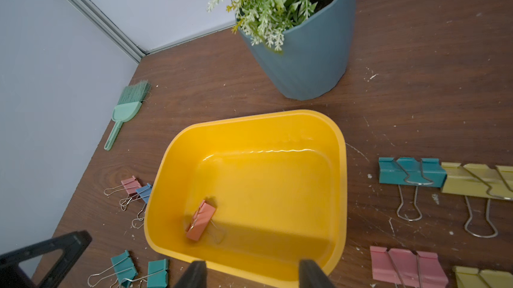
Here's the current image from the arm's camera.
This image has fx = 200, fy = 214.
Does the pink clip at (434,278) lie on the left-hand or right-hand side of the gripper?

right

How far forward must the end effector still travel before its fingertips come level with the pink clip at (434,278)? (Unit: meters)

about 0.042 meters

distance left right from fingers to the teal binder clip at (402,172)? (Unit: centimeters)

right 15.8 centimeters

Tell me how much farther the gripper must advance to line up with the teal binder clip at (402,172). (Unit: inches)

about 4.5 inches

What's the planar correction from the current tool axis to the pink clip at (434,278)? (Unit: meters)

right 0.151 meters / down 0.064 meters

